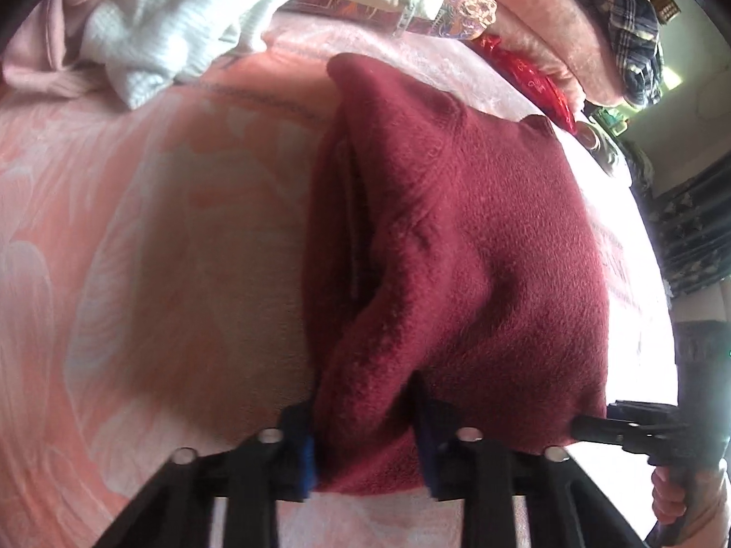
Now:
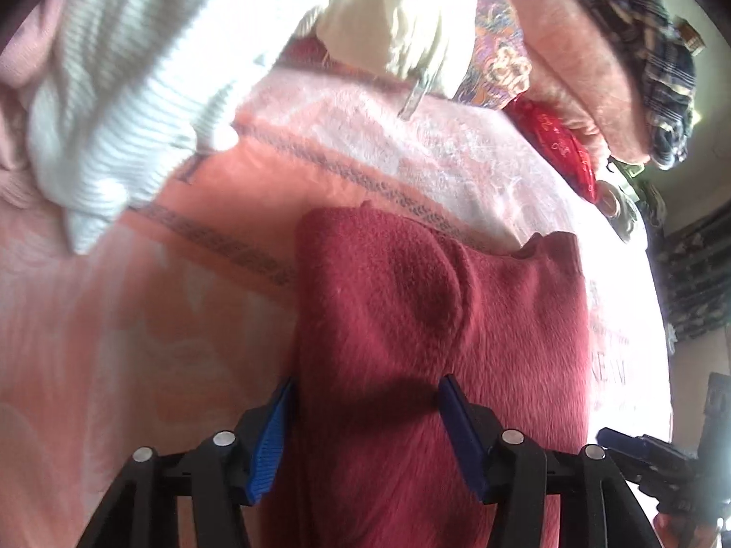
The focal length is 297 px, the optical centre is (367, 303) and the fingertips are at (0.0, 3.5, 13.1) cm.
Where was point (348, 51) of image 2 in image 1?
out of view
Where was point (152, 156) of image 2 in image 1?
[215, 29]
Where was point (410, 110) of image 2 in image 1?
[400, 33]
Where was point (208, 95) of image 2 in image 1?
[254, 2]
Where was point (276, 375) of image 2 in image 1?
[308, 169]
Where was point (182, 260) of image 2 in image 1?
[225, 107]
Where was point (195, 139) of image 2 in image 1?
[239, 35]
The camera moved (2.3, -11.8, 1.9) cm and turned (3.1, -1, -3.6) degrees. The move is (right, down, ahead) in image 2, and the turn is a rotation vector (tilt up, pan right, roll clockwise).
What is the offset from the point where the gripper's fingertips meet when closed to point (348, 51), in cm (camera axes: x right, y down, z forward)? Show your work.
Same point in image 1: out of view, so can't triangulate
Depth ≈ 16.5 cm
Right of the camera ≈ -1.5 cm
Down from the camera ≈ -19.3 cm
Offset = (right, down, depth) - fingertips = (-1.5, -19.3, 16.5) - (0.0, 3.5, 13.1) = (-1.5, -22.8, 3.4) cm
Between the fingers? no
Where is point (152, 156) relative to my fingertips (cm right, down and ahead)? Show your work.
Same point in image 1: (215, 29)
Lens distortion: too large to triangulate
Depth ≈ 11.6 cm
Right of the camera ≈ -11.9 cm
Down from the camera ≈ -8.1 cm
Offset = (right, down, depth) - fingertips = (-11.9, -8.1, 11.6) - (0.0, 3.5, 13.1) = (-11.9, -11.6, -1.5) cm
Between the fingers? no
